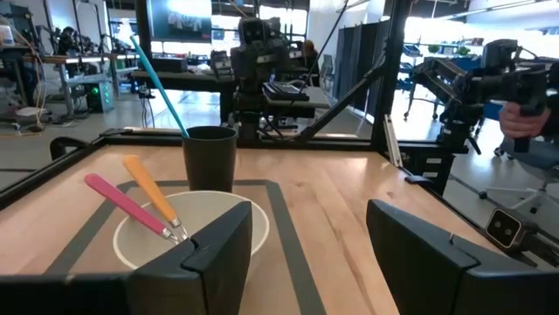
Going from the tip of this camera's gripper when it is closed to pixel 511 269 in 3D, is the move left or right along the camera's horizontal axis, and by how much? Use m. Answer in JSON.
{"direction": "right", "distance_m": 0.036}

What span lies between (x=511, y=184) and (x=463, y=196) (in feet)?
2.40

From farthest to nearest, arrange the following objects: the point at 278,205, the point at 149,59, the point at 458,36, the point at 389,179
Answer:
1. the point at 458,36
2. the point at 149,59
3. the point at 389,179
4. the point at 278,205

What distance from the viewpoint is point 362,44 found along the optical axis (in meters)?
5.10

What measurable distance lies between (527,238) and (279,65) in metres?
0.47

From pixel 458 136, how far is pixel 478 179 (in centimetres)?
254.2

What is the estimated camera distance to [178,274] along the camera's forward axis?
0.186ft

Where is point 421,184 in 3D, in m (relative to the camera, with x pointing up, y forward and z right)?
(-0.051, 0.602, 0.298)

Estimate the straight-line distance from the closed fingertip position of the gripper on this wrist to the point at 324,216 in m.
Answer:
0.36

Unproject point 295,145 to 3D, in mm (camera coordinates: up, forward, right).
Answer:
(40, 771, 38)

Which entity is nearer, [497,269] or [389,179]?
[497,269]

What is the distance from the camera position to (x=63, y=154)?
62.8 centimetres

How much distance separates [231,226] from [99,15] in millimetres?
5862

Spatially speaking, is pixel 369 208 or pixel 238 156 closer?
pixel 369 208

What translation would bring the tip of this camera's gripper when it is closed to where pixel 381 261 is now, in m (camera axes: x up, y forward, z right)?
(-0.015, -0.015, 0.023)

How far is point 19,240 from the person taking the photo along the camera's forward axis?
1.167 ft

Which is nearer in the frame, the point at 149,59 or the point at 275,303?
the point at 275,303

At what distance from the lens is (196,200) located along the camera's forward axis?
353 mm

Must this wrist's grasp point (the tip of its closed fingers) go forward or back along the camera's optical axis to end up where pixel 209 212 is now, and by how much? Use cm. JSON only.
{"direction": "forward", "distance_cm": 24.5}

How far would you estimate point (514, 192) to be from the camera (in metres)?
2.53

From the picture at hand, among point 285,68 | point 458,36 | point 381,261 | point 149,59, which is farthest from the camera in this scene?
point 458,36

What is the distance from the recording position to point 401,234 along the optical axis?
0.08 metres

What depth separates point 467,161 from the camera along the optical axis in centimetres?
338.8

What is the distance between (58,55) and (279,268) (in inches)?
214.63

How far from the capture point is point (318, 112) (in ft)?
3.76

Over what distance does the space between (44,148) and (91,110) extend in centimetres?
187.7

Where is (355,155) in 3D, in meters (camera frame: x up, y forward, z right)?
(0.014, 0.758, 0.198)
